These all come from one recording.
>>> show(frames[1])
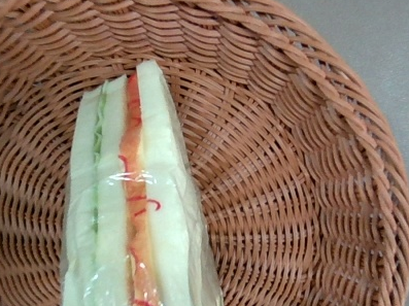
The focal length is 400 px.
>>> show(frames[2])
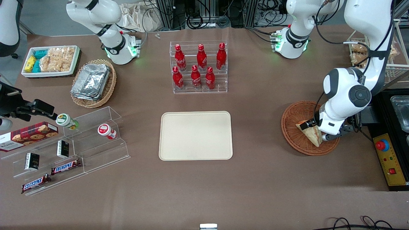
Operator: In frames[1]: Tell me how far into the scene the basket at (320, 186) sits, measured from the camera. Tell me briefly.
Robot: Somewhere near 9.1 inches.
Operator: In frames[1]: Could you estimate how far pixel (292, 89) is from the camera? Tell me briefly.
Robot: About 8.0 inches from the camera.
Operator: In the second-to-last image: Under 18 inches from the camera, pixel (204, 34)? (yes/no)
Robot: Yes.
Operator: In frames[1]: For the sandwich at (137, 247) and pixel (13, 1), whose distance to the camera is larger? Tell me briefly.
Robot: Pixel (13, 1) is more distant.
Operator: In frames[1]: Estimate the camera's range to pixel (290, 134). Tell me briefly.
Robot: It's about 9.2 inches away.
